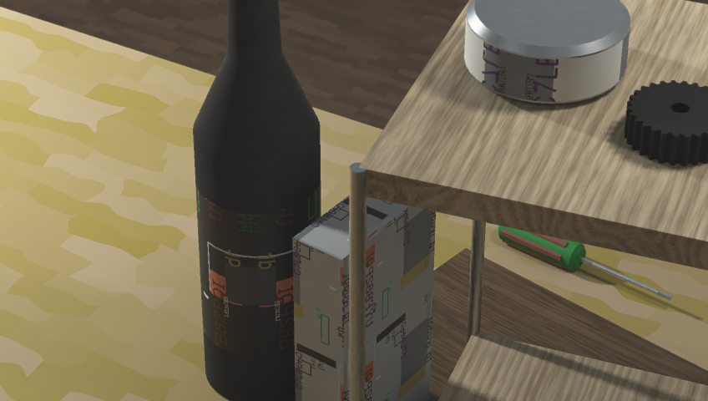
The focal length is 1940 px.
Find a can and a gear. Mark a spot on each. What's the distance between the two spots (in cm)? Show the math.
Can: pixel (547, 48), depth ≈ 97.5 cm
Gear: pixel (669, 123), depth ≈ 95.0 cm
Gap in the image plane ≈ 6.9 cm
Depth gap = 97.5 - 95.0 = 2.5 cm
Straight-line distance = √(gap in the image plane² + depth gap²) = √(6.9² + 2.5²) = 7.3 cm
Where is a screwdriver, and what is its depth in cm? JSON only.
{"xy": [561, 253], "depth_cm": 134.5}
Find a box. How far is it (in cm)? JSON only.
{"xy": [386, 303], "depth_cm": 114.6}
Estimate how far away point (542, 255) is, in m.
1.356
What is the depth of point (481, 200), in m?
0.932
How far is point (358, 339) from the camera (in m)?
1.004
